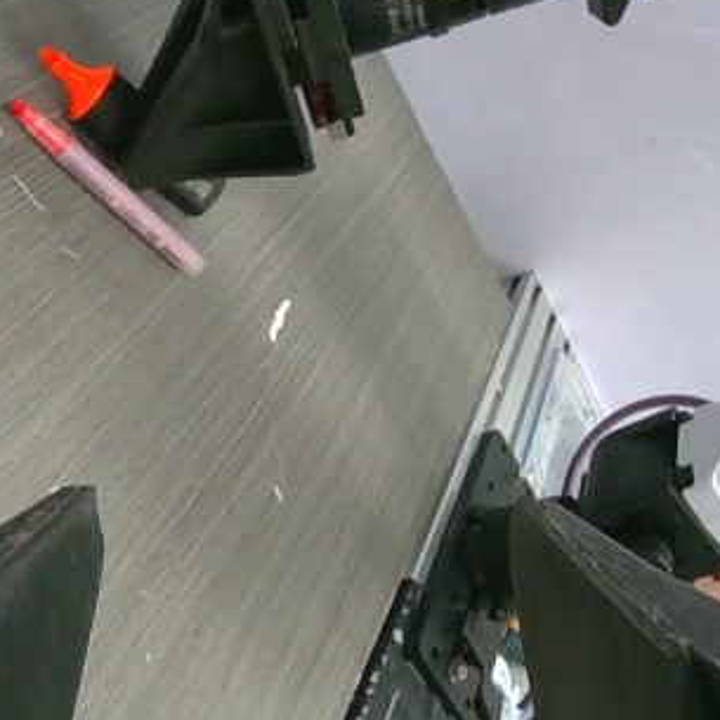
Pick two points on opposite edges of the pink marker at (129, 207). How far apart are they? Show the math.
Real size ≈ 10.5 cm
Edge pixels: (11, 101), (200, 272)
Apparent size = √((200 - 11)² + (272 - 101)²) = 255 px
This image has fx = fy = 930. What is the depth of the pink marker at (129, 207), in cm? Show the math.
Distance from the camera = focal length · real size / apparent size = 930 · 10.5 / 255 = 38.3 cm
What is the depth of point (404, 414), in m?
0.545
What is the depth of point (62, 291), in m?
0.354
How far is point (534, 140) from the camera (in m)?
0.715
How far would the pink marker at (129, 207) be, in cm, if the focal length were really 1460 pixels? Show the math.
Distance from the camera = focal length · real size / apparent size = 1460 · 10.5 / 255 = 60.1 cm
